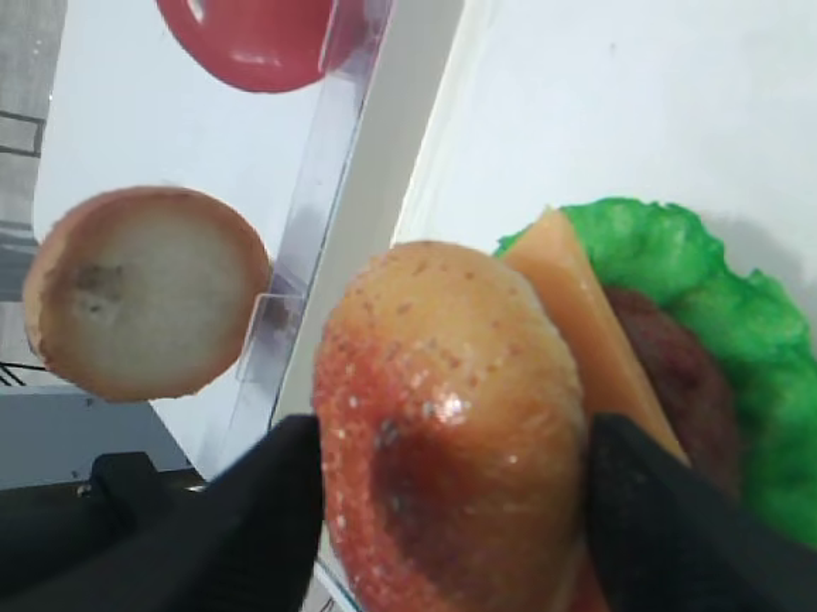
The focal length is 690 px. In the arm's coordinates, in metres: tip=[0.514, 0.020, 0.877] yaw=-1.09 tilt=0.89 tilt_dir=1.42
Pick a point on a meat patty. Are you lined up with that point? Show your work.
Meat patty: at (689, 382)
Where the gripper would land if lowered straight down: (453, 458)
Error right in the picture ≈ 0.023 m
Error up in the picture ≈ 0.014 m
Picture right, in the arm's axes = (cos(yaw), sin(yaw)) = (cos(-1.09), sin(-1.09)) = (0.462, -0.887)
Picture up, in the arm's axes = (-sin(yaw), cos(yaw)) = (0.887, 0.462)
Move = error right × picture right + error up × picture up = 0.023 × (0.462, -0.887) + 0.014 × (0.887, 0.462) = (0.023, -0.014) m
Target = tip + move = (0.514, 0.020) + (0.023, -0.014) = (0.537, 0.006) m
Length of the move = √(0.023² + (-0.014)²) = 0.027 m
Lined up (within 0.02 m)? 0.027 ≥ 0.02, so no
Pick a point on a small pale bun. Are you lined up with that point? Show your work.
Small pale bun: at (146, 281)
Where the gripper would land if lowered straight down: (453, 458)
Error right in the picture ≈ -0.201 m
Error up in the picture ≈ 0.055 m
Picture right, in the arm's axes = (cos(yaw), sin(yaw)) = (cos(-1.09), sin(-1.09)) = (0.462, -0.887)
Picture up, in the arm's axes = (-sin(yaw), cos(yaw)) = (0.887, 0.462)
Move = error right × picture right + error up × picture up = -0.201 × (0.462, -0.887) + 0.055 × (0.887, 0.462) = (-0.044, 0.204) m
Target = tip + move = (0.514, 0.020) + (-0.044, 0.204) = (0.470, 0.224) m
Length of the move = √((-0.044)² + 0.204²) = 0.209 m
Lined up (within 0.02 m)? 0.209 ≥ 0.02, so no
